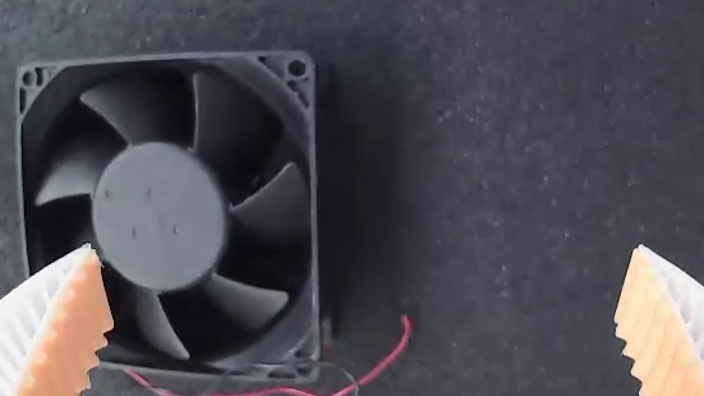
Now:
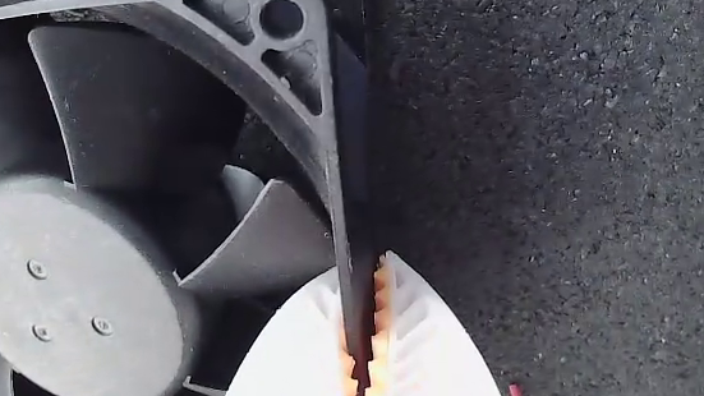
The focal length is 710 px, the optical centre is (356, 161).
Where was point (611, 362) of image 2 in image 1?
[470, 295]
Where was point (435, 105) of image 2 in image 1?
[361, 137]
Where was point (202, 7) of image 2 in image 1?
[265, 62]
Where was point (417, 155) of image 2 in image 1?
[352, 164]
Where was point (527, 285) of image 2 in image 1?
[413, 240]
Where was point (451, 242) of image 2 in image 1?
[370, 213]
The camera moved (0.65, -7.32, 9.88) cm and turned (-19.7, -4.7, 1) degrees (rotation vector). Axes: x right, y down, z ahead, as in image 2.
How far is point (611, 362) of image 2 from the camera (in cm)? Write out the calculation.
In image 1: (470, 295)
Lens distortion: too large to triangulate
Depth ≈ 12.2 cm
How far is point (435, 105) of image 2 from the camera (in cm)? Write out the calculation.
In image 1: (361, 137)
Lens distortion: small
Without the rotation = (361, 137) rotated by (19.7, 4.7, -1) degrees = (420, -122)
Parallax in y = -122 − 105 = -227 px
Pixels from centre = -122 − 161 = -283 px
Depth = (focal length × move down − pixels from centre × move ahead) / parallax = (710 × (-7.32) − (-283) × 9.88) / (-227) = (-5197.2 − (-2796.04)) / (-227) = -2401.16 / (-227) = 10.6 cm
